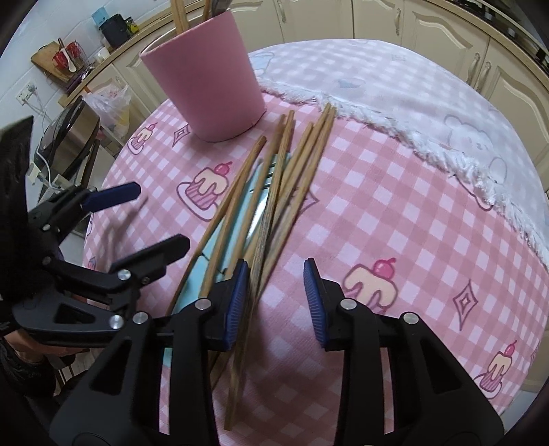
Operator: Compute the norm of the vector from the spot near (192, 288) to the surface at (454, 195). Report lengths in mm. Reply in plain English.
Robot: It comes to 208 millimeters.
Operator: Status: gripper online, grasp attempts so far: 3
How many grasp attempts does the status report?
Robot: 3 attempts
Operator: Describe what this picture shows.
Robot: Black gripper fingers are over a kitchen table where a bunch of long wooden utensils lies next to a pink cup on a patterned cloth.
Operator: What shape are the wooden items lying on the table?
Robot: Long and thin
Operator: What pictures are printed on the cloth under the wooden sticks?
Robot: It has cupcakes and small diamond shapes printed on it.
